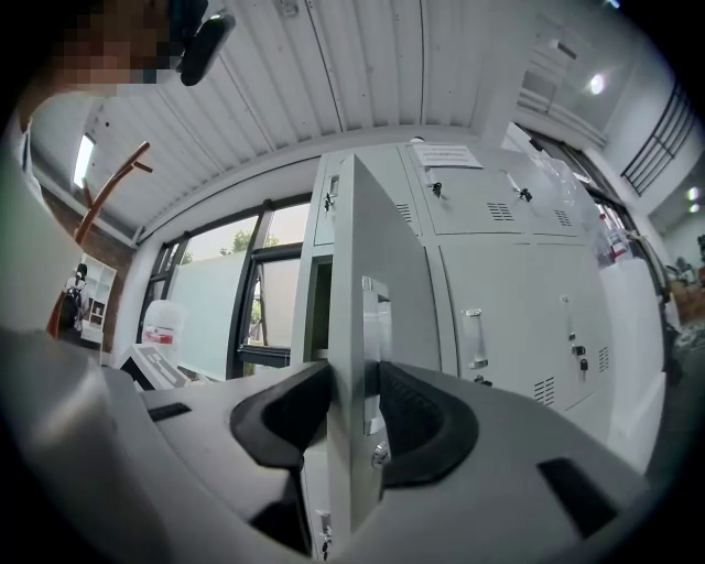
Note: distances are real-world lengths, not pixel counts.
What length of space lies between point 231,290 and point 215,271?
42.7cm

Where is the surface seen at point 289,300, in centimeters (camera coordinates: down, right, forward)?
(16.3, -52.1, 127.2)

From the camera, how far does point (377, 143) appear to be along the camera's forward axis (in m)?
1.184

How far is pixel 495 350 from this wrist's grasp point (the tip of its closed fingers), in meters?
0.309

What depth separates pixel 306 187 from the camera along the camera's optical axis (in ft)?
4.984

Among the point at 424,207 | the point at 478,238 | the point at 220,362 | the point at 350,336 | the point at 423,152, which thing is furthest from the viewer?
the point at 220,362

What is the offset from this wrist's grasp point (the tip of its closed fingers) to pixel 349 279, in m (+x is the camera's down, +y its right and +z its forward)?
(-0.053, 0.004, 0.008)

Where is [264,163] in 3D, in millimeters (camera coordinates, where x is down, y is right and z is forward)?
(-1106, -850, 1279)

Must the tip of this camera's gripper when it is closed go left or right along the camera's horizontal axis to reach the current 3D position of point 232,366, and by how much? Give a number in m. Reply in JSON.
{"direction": "left", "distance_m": 0.892}

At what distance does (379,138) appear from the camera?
3.751 ft

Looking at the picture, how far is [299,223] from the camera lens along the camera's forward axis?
4.919 feet

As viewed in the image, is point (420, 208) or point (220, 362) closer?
point (420, 208)

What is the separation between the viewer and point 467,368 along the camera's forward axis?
241 millimetres

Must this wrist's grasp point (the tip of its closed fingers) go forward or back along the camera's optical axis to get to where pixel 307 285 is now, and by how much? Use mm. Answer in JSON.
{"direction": "forward", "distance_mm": 253}

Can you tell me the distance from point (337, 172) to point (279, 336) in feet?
3.938

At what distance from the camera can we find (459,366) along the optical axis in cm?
24.6

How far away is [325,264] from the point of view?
1.393ft

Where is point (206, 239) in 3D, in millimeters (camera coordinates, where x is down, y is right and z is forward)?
(-536, -1969, 1753)

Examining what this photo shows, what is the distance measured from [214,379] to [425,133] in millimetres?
2816

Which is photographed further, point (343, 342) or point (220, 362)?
point (220, 362)

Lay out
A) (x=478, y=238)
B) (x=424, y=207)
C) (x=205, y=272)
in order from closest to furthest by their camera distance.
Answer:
(x=478, y=238), (x=424, y=207), (x=205, y=272)

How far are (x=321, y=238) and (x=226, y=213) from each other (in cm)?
211.4

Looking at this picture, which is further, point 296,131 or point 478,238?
point 296,131

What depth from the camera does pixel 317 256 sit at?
384 millimetres

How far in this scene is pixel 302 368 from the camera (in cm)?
8.8

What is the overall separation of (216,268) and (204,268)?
25.9 cm

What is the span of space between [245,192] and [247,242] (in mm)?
569
